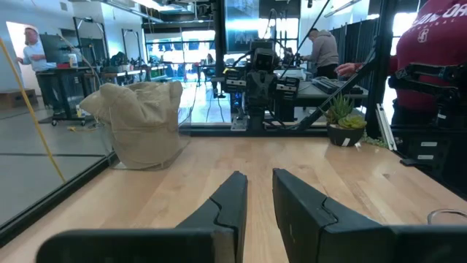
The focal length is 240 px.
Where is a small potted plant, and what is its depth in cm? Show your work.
Location: (346, 123)
Endpoints: (331, 104), (355, 142)
Apparent size = √((355 − 331)² + (142 − 104)²) = 45 px
Real size ≈ 12.8 cm
Distance from the camera = focal length × real size / apparent size = 240 × 12.8 / 45 = 68.3 cm
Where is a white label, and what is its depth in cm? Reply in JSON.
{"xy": [432, 157], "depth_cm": 74.3}
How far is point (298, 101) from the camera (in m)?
1.154
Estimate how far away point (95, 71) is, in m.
4.336
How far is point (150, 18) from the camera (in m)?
4.485
